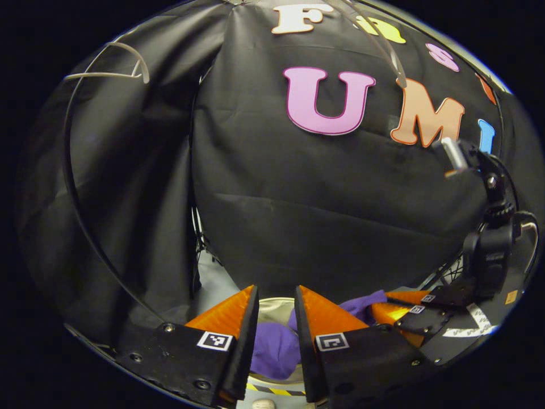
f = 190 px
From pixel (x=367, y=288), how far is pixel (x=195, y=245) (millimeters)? 930 millimeters
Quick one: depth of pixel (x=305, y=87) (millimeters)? 486 millimeters
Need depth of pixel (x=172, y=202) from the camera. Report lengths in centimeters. 66.5 centimeters
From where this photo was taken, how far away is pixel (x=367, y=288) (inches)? 30.1 inches
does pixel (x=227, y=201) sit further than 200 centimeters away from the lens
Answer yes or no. No
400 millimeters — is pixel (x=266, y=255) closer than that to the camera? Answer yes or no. No
